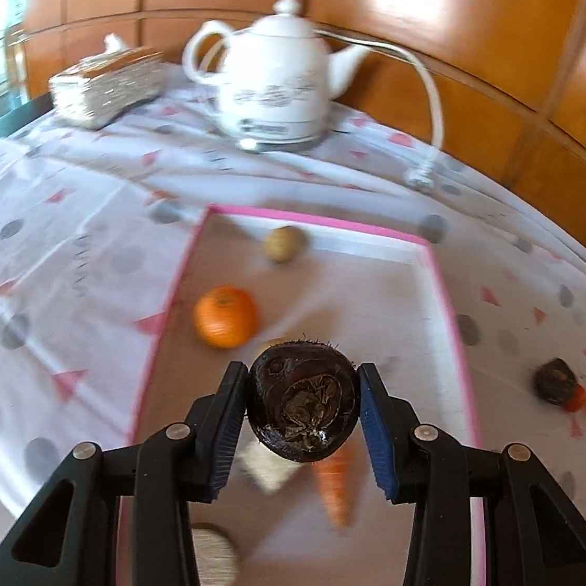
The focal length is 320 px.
Which is closer to the camera if you compare the white kettle near (278, 79) and the orange near (225, 317)?
The orange is nearer.
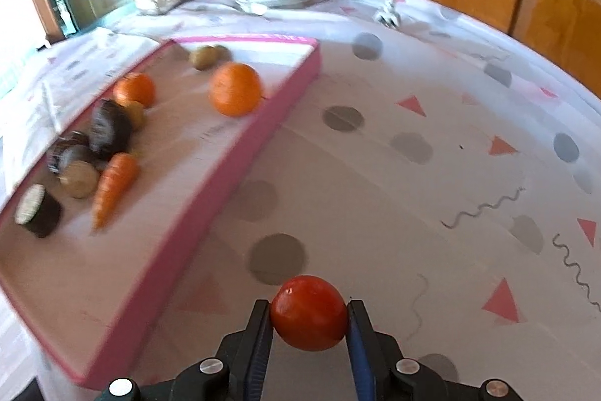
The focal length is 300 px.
Which is closer to the camera if you compare the small red tomato near (308, 309) and the pink tray near (91, 296)?
The small red tomato is nearer.
